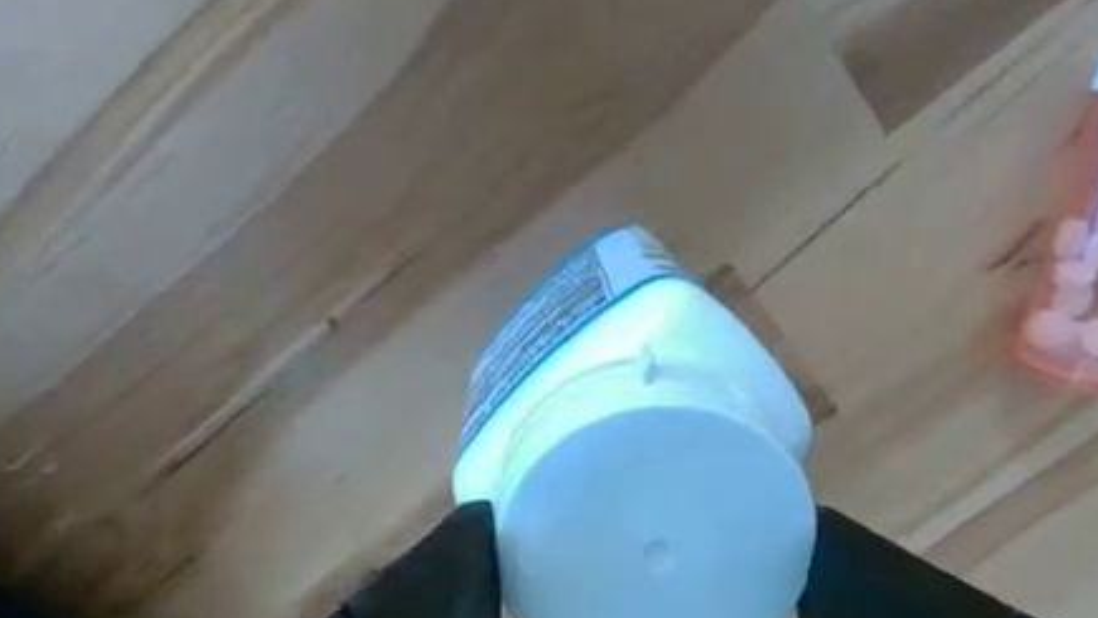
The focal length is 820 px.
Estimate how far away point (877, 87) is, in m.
0.157
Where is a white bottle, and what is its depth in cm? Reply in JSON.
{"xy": [637, 435], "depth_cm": 9.1}
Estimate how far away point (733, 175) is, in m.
0.161
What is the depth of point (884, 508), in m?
0.190
